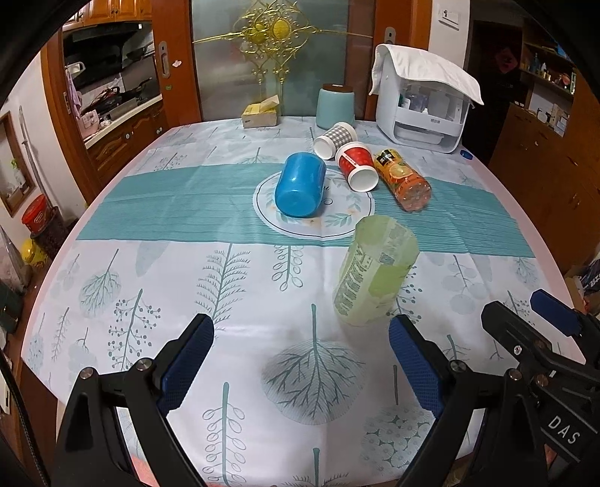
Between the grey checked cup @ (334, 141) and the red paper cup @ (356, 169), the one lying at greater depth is the grey checked cup.
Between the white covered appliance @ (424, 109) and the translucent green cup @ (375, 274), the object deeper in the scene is the white covered appliance.
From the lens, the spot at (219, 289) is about 26.2 cm away.
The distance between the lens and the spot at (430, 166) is 49.0 cm.
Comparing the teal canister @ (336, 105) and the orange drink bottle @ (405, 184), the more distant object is the teal canister.
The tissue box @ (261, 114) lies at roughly 57.9 cm from the camera.
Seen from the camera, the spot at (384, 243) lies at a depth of 17.7 cm.
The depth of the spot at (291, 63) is 57.3 cm.
